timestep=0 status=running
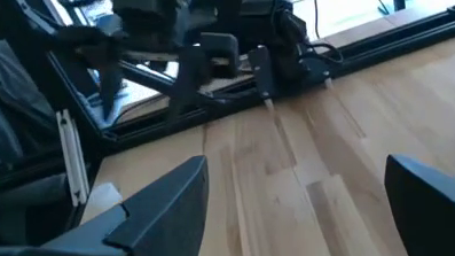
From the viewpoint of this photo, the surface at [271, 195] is 46.1 cm away.
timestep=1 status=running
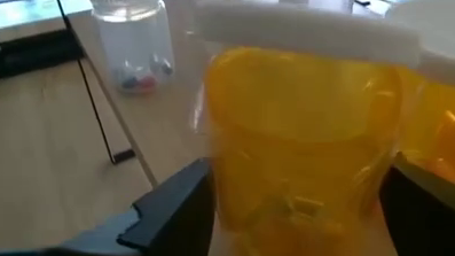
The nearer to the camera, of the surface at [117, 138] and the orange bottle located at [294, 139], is the orange bottle located at [294, 139].
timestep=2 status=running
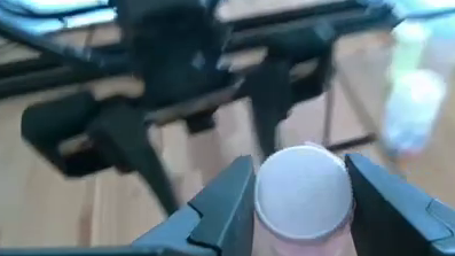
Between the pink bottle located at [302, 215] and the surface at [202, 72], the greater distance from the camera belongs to the surface at [202, 72].
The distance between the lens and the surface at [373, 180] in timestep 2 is 8.3 cm.
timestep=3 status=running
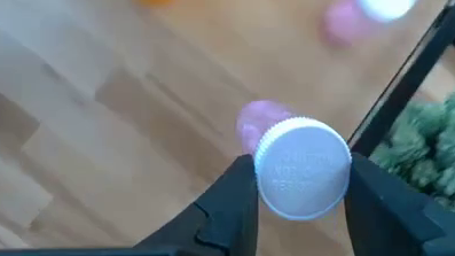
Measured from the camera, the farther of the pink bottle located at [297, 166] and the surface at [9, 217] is the surface at [9, 217].
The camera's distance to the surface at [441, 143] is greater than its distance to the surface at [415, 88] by 6.4 cm.
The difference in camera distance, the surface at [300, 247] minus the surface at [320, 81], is 15.2 cm.
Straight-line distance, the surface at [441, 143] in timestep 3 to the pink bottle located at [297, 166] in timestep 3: 20.5 cm.
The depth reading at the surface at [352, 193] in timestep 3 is 8.9 cm.
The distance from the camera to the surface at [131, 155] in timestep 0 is 65.3 cm.
